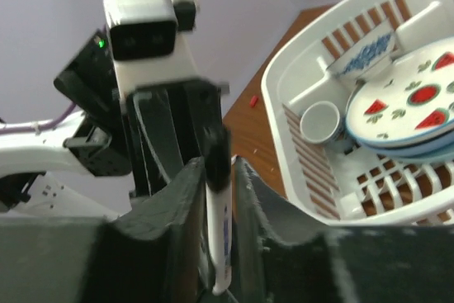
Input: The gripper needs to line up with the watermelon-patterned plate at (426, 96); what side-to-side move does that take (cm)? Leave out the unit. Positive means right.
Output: 26.7
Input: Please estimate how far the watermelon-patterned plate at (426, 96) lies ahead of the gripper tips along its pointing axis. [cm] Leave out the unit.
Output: 21.1
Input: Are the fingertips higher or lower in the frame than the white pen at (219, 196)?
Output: higher
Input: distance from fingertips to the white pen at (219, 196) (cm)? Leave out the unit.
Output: 1.6
